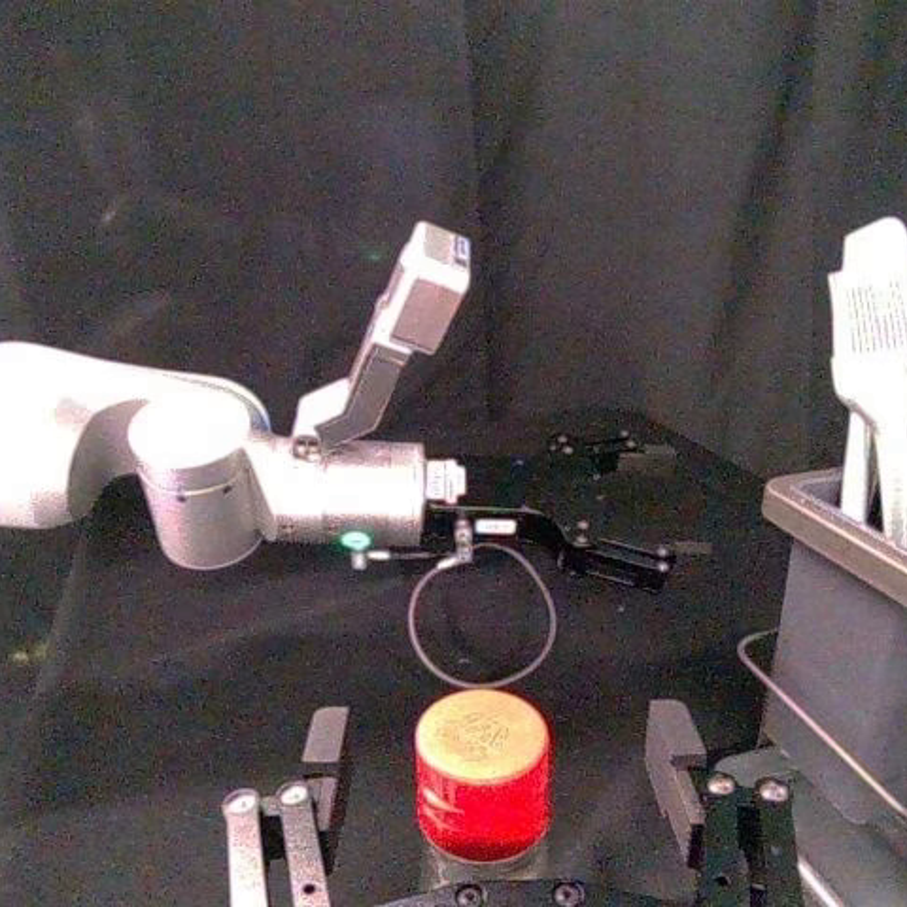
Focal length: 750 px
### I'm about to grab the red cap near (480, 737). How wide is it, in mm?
28 mm

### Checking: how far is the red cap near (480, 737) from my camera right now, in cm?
16.0 cm

